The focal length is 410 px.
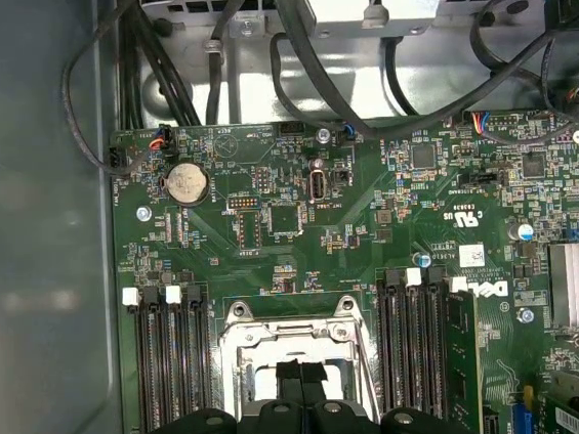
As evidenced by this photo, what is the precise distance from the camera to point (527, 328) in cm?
21.5

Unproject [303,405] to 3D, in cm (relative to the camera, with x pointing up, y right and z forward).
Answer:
(-5.6, 0.4, 11.9)

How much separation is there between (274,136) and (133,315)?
0.12 metres

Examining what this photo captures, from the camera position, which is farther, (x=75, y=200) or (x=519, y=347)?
(x=519, y=347)

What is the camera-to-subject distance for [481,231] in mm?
216

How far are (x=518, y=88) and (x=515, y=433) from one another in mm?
188

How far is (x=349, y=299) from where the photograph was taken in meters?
0.21

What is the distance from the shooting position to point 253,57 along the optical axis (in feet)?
0.75

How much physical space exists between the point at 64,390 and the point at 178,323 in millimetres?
61

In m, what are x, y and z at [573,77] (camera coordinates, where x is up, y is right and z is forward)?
(0.080, 0.162, 0.235)

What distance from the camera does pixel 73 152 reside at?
0.17m

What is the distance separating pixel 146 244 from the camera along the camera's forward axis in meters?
0.21

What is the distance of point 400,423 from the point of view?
10.4 centimetres

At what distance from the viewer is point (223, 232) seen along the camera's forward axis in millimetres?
211

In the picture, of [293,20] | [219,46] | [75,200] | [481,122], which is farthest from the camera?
[219,46]

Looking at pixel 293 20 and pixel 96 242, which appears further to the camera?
pixel 96 242

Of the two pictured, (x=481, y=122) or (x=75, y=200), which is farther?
(x=481, y=122)

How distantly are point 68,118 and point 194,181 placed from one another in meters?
0.06

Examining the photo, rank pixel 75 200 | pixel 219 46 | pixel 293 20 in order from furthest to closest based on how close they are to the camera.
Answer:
pixel 219 46 → pixel 75 200 → pixel 293 20

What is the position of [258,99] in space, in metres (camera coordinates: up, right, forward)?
(0.066, -0.017, 0.228)

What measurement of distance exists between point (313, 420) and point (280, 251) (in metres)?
0.11

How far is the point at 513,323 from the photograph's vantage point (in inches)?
8.47

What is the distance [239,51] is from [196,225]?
101mm
